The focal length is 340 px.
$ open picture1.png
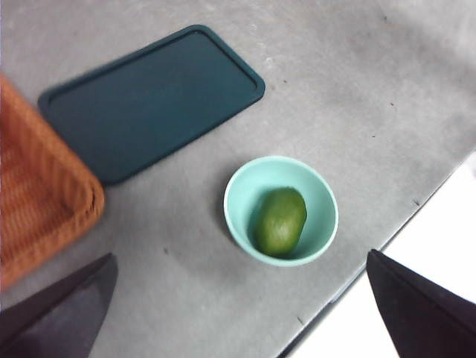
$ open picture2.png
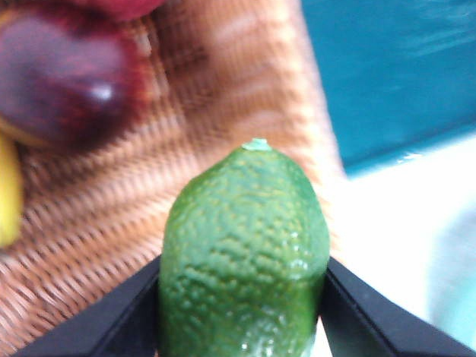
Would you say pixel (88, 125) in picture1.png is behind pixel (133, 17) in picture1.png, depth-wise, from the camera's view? no
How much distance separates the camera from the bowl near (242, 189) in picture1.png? 38.5 centimeters
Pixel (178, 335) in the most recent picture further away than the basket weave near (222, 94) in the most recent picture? no
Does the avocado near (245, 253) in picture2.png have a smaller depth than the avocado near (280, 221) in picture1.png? yes
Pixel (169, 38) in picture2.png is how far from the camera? 19.1 centimeters
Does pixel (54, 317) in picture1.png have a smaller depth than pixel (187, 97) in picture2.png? yes
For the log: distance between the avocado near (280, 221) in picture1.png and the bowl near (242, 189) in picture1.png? 6.1 centimeters
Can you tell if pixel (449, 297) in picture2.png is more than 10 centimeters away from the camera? yes
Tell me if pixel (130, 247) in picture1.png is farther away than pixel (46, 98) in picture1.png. no
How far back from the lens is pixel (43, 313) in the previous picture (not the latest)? 8.3 centimeters
